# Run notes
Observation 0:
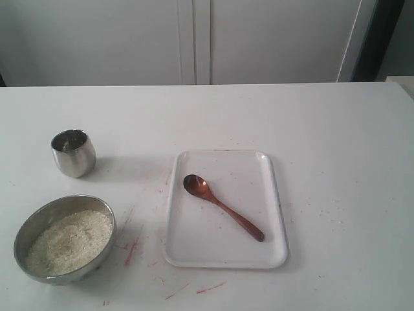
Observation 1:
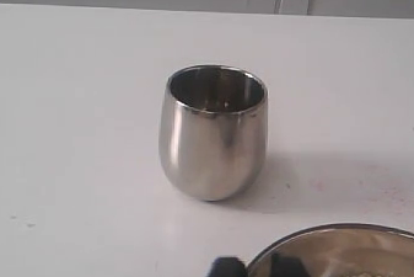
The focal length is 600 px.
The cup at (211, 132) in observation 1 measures 7.9 centimetres across.
